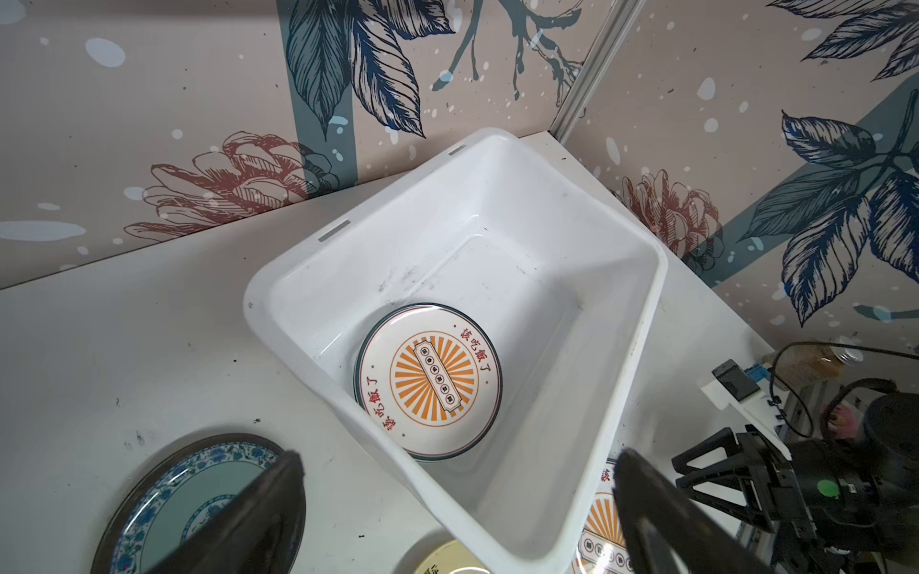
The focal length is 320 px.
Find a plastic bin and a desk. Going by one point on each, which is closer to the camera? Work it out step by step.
Plastic bin: at (448, 223), depth ≈ 52.2 cm
Desk: at (124, 338), depth ≈ 34.9 cm
Compare the depths: 34.9 < 52.2
Closer: desk
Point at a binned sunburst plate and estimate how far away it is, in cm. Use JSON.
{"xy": [430, 379], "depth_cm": 39.5}
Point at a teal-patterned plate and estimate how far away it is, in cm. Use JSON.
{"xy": [198, 497], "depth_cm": 29.7}
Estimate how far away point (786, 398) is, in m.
0.57
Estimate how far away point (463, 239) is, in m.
0.55
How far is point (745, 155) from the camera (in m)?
0.59
